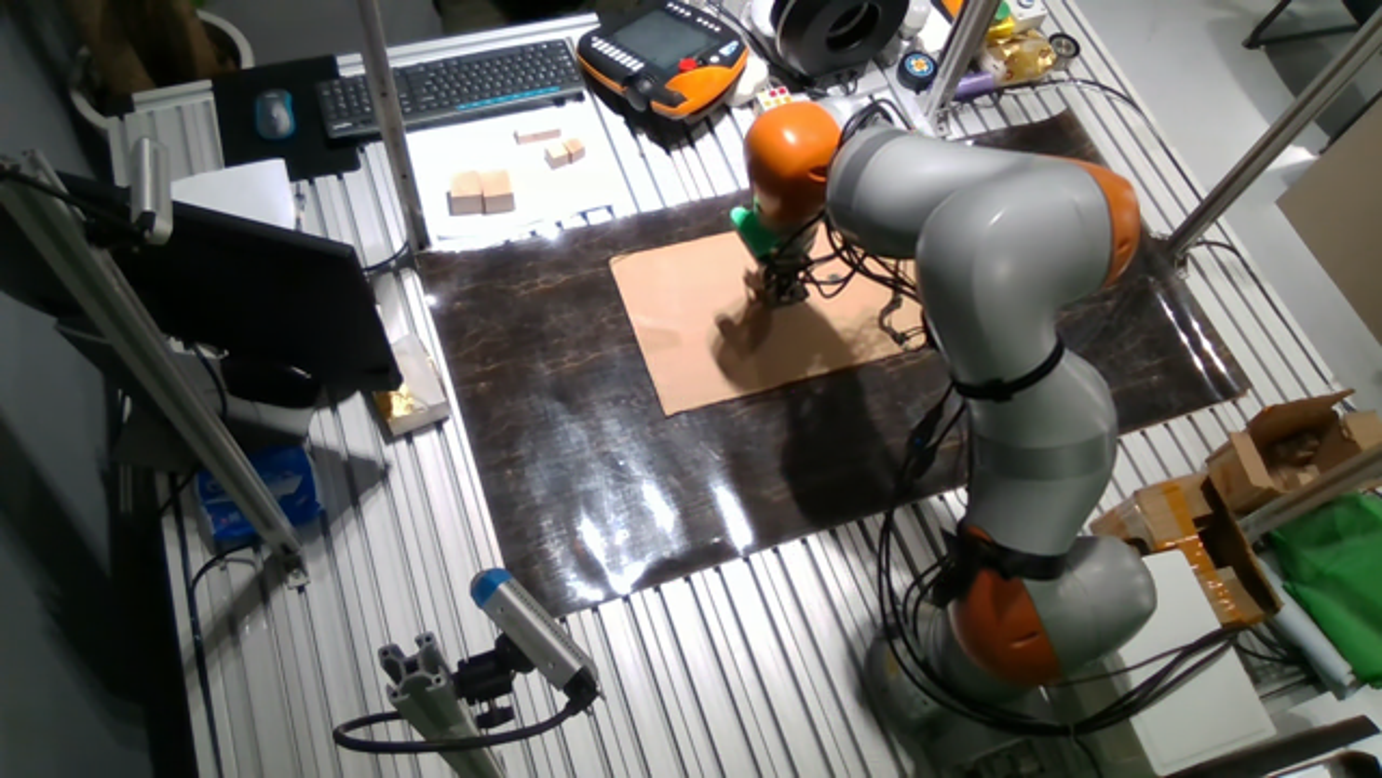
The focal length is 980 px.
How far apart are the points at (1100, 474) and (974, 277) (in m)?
0.240
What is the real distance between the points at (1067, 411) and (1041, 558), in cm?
14.5
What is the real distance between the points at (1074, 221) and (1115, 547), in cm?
37.1
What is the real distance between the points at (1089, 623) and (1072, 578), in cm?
4.6
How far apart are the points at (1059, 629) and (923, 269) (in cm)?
37.3
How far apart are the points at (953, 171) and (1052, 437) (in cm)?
27.9
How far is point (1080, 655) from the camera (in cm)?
94.7
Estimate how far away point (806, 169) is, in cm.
115.0
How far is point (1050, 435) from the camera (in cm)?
89.6
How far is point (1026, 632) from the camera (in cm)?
94.0
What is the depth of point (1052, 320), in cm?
87.1
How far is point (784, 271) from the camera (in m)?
1.419
